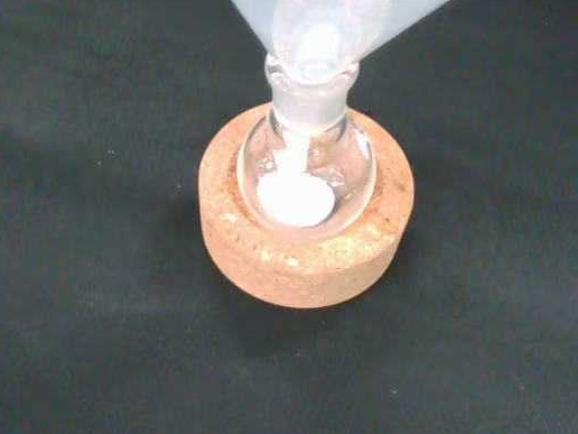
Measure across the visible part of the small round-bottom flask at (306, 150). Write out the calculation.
Actual span ≈ 4.6 cm
Edge pixels: (243, 145), (373, 157)
Span in pixels = sqrt((373 - 243)^2 + (157 - 145)^2) = 131 px
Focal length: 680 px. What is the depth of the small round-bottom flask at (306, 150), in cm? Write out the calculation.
Depth = focal length * actual span / span in pixels = 680 * 4.6 / 131 = 23.9 cm
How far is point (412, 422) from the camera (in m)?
0.235
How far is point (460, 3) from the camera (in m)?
0.346
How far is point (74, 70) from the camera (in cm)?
32.3
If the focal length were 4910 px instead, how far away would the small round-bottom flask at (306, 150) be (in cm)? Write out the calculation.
Depth = focal length * actual span / span in pixels = 4910 * 4.6 / 131 = 172.4 cm
